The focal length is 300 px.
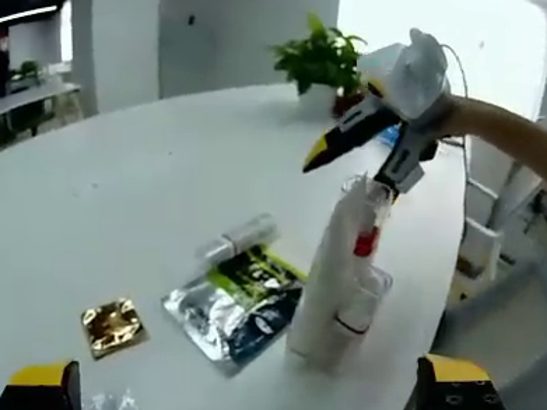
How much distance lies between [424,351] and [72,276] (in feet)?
1.42

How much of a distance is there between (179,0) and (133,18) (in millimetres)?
798

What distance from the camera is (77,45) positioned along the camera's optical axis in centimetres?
195.9

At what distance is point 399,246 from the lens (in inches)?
17.11

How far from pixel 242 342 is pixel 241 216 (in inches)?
8.71

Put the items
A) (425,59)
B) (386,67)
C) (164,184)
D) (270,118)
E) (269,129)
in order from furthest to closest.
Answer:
(270,118) → (269,129) → (164,184) → (386,67) → (425,59)

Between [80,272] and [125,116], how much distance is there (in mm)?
773

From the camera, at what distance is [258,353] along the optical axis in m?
0.26

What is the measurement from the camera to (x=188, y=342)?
0.848 ft

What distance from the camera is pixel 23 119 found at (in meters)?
1.97

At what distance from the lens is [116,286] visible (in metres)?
0.30

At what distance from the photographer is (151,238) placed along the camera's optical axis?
1.256ft

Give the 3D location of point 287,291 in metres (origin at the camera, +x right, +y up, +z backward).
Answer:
(0.017, -0.099, -0.330)

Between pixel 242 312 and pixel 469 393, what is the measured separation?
0.26 m

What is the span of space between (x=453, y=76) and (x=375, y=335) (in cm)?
219.9

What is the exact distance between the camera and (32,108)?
201.3cm

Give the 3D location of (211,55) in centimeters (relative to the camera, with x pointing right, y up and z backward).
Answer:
(-58.6, 156.0, -274.2)

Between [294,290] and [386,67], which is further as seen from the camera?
[294,290]

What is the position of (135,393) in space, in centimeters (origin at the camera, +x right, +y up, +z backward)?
(-11.9, -16.4, -20.0)

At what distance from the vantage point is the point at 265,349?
26.3cm

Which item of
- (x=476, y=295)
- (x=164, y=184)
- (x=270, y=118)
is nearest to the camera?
(x=476, y=295)

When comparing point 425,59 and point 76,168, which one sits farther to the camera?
point 76,168

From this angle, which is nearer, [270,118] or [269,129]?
[269,129]
